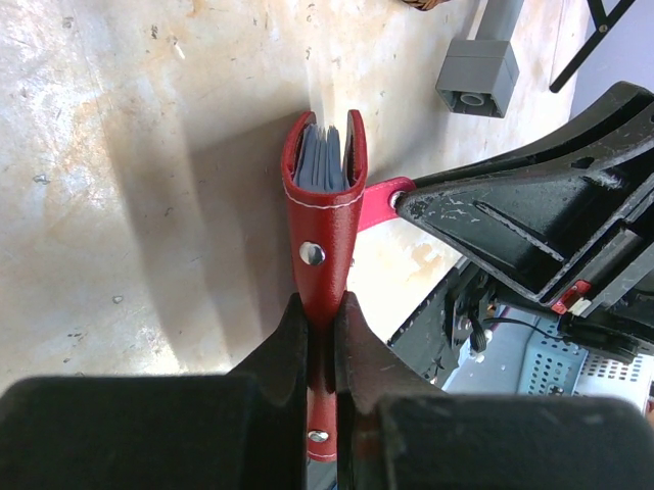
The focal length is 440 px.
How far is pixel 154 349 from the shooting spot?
0.141 meters

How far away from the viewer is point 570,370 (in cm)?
67.6

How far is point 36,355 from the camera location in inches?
4.39

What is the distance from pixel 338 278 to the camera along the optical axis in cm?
11.3

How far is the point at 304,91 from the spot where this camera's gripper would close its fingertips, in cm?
7.8

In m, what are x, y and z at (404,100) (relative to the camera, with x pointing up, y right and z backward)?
(0.072, 0.038, -0.220)

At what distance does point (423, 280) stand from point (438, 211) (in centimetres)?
10.8

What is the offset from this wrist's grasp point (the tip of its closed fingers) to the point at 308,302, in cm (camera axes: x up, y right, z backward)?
(0.4, -0.5, 3.3)

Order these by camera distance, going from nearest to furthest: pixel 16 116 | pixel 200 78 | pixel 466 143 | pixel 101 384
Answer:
pixel 101 384, pixel 16 116, pixel 200 78, pixel 466 143

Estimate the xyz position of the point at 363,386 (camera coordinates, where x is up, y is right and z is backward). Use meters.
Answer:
(-0.024, 0.006, -0.074)

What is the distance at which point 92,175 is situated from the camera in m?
0.110

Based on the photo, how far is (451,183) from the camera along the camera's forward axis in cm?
20.6

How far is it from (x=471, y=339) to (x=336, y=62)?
1.020 feet

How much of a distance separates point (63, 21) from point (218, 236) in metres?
0.073

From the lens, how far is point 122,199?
0.389 feet

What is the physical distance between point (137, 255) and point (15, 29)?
0.061m

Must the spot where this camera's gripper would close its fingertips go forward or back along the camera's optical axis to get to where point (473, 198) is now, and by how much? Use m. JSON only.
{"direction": "forward", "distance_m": 0.056}

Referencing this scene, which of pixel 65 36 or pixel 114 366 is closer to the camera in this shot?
pixel 65 36

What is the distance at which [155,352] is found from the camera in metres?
0.142

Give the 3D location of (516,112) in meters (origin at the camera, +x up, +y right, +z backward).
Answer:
(0.111, 0.160, -0.371)

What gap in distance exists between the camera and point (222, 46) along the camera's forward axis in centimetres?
13.0

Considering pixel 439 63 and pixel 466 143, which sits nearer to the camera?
pixel 439 63

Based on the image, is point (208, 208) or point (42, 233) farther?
point (208, 208)

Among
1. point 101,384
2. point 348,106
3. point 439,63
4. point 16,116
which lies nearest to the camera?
point 101,384

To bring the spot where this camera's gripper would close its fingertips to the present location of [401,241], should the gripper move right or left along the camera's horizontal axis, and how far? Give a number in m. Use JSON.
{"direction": "right", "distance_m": 0.044}

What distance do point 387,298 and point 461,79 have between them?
0.429 feet

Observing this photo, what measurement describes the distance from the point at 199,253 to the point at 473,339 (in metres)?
0.318
